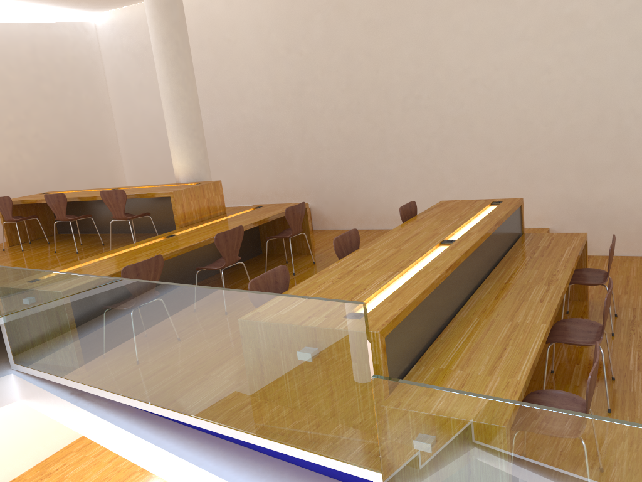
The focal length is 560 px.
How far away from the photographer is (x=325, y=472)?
297 centimetres

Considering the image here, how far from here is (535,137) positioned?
6167 millimetres

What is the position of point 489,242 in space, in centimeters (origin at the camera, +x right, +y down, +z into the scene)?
(123, 1, 404)

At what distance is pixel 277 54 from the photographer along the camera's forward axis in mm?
7529

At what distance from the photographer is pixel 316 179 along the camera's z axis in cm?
770

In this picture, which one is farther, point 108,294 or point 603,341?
point 603,341

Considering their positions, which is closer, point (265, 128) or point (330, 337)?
point (330, 337)

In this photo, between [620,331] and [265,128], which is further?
[265,128]

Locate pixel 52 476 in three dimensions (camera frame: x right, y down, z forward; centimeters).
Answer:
(-380, 334, 788)

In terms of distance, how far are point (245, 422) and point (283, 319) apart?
69cm

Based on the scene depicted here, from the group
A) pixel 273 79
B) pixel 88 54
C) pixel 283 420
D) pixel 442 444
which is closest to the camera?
pixel 442 444

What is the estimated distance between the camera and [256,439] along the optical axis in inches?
111

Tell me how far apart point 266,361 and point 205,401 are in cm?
58

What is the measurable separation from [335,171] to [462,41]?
2.28 meters

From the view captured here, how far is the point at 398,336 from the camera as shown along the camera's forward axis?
8.46 feet

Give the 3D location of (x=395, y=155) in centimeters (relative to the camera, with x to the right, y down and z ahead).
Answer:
(94, -108, 704)

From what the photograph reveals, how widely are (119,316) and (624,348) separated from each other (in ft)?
11.2

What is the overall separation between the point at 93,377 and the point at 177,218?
2.37 meters

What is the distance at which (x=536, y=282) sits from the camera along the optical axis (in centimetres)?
369

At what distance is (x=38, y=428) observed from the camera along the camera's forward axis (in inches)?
325

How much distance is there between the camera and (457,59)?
6.37 metres

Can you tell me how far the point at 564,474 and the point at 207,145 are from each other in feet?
24.4

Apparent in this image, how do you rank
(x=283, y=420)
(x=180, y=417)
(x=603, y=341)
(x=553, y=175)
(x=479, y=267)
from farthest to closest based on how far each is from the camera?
(x=553, y=175)
(x=603, y=341)
(x=479, y=267)
(x=180, y=417)
(x=283, y=420)
